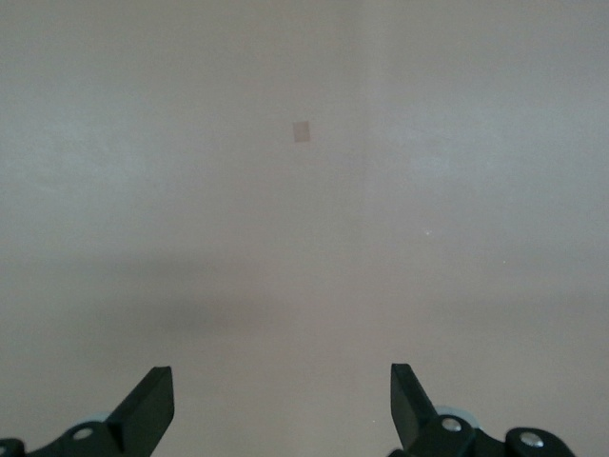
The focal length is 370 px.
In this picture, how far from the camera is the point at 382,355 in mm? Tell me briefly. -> It's roughly 588 mm from the lens.
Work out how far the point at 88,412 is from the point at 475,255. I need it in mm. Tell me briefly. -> Estimated: 670 mm.
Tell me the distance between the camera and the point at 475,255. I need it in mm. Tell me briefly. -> 569 mm from the camera.
